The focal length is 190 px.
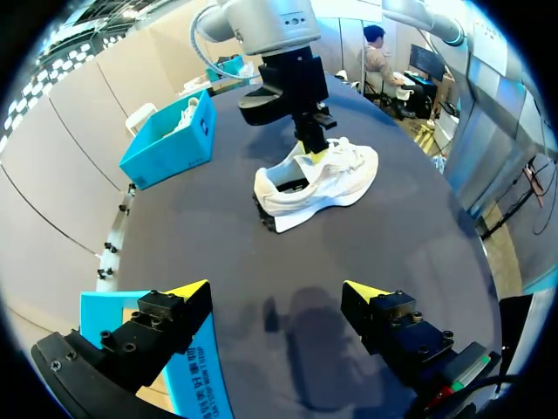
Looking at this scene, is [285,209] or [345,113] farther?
[345,113]

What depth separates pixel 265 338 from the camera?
259 mm

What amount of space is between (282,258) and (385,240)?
0.668 ft

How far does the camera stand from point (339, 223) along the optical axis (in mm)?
347

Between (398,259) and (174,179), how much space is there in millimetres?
631

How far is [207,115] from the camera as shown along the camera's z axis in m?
0.584

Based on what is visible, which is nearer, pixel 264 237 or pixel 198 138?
pixel 264 237

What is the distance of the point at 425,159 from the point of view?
390 mm

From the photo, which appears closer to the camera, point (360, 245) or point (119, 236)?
point (360, 245)

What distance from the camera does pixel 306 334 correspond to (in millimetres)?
253

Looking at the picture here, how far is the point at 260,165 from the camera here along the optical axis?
0.470m

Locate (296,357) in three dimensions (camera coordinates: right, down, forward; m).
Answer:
(0.032, 0.233, 0.233)

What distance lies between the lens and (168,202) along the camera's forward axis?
1.536 ft

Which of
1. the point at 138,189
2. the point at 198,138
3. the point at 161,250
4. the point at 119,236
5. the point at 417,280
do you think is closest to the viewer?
the point at 417,280

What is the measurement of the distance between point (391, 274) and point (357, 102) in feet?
2.125

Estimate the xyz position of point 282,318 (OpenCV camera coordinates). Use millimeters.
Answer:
(10, 174, 274)

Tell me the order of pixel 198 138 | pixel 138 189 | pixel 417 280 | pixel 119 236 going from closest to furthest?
pixel 417 280 → pixel 198 138 → pixel 138 189 → pixel 119 236

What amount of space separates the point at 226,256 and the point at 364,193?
12.57 inches

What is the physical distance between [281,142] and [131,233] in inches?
21.21

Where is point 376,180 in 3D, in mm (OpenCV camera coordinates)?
(232, -79, 384)

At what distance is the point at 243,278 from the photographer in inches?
12.72

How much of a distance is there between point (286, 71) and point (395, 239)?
0.336 meters

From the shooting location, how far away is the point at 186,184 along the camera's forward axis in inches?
19.31
